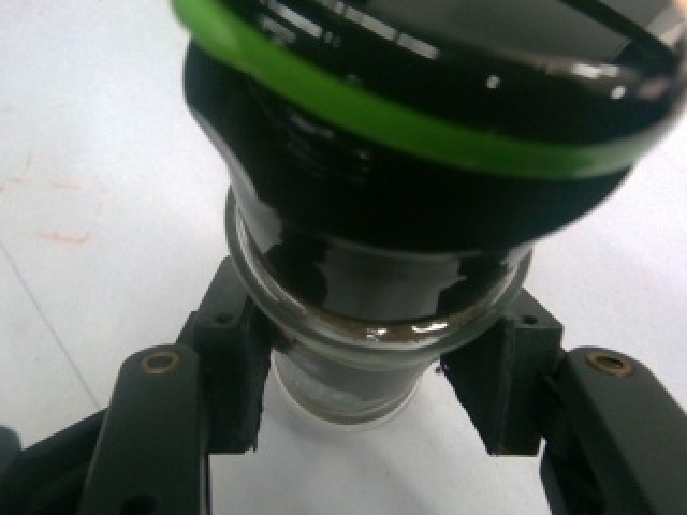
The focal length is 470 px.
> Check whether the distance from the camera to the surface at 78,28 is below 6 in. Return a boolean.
false
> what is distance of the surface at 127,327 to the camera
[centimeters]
14.8 cm
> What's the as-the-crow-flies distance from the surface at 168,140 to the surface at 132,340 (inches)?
3.3 in
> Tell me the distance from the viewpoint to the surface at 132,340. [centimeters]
14.6 cm
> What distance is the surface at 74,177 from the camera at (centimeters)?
17.4 cm
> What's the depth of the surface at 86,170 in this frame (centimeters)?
17.6 cm
